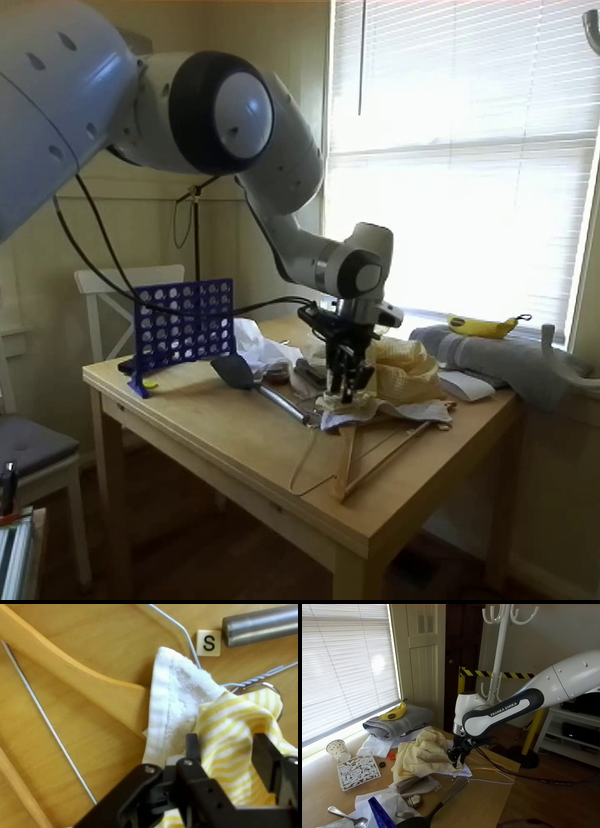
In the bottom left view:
the white cloth at (179, 685) distance from the tiles at (208, 642) = 4.0 cm
the tiles at (208, 642) grip opening = 2.0 cm
depth at the tiles at (208, 642) = 19.6 cm
the white cloth at (179, 685) z distance from camera = 19.3 cm
